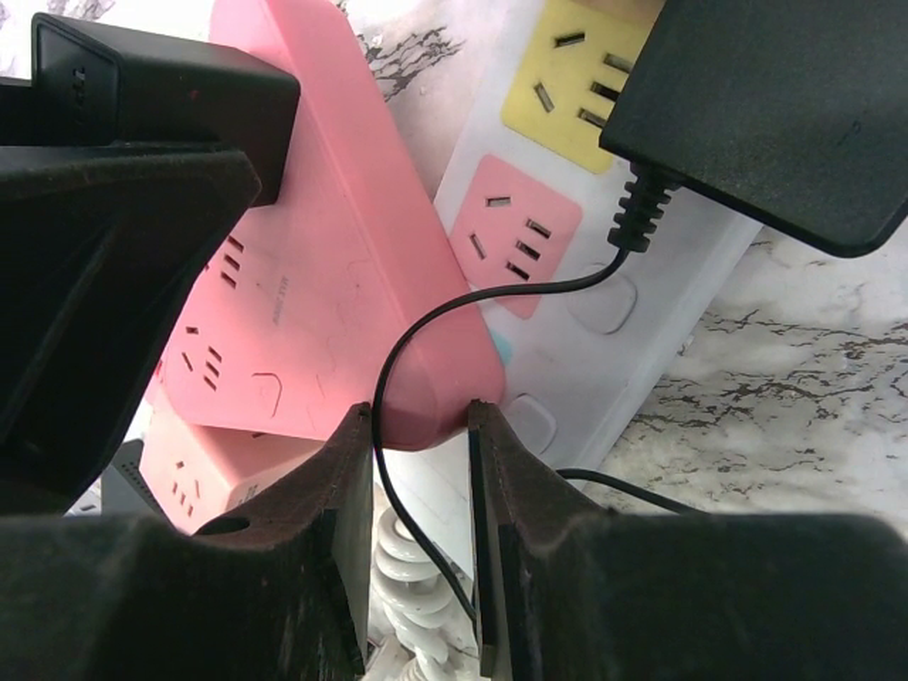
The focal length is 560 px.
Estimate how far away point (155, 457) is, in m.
0.23
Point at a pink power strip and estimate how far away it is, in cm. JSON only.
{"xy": [294, 315], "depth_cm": 15.7}
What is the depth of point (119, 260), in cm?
10.1
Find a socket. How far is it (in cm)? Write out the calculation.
Location: (515, 226)
Opposite edges: (482, 286), (535, 181)
Size in pixels = √((535 − 482)² + (286 − 181)²) = 118 px
Physical size ≈ 3.1 cm
Distance from the camera = focal length × physical size ÷ size in pixels = 560 × 3.1 ÷ 118 = 14.7 cm
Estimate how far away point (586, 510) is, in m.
0.08
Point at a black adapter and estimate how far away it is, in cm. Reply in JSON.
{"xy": [108, 84], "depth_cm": 10.0}
